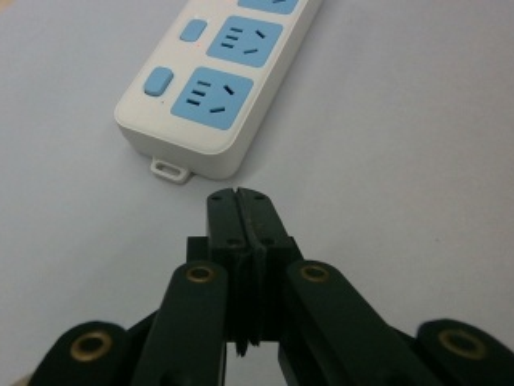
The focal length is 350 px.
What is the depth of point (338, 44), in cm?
22.3
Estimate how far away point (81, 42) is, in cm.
26.5
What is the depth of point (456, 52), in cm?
20.8
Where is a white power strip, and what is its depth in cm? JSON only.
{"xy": [222, 89], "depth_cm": 18.2}
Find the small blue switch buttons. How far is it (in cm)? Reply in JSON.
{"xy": [159, 81], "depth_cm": 18.9}
